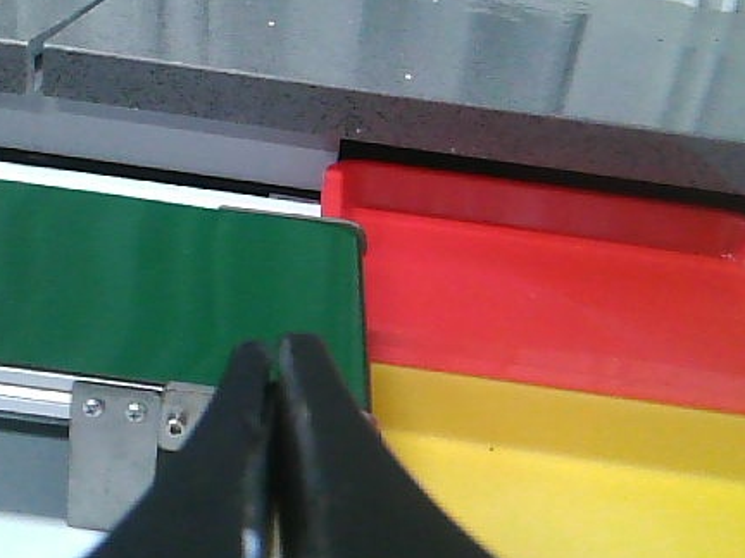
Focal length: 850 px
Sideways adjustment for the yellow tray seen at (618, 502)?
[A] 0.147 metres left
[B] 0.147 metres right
B
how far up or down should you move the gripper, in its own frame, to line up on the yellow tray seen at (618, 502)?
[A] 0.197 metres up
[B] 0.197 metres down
B
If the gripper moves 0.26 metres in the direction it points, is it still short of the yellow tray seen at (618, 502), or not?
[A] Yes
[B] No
B
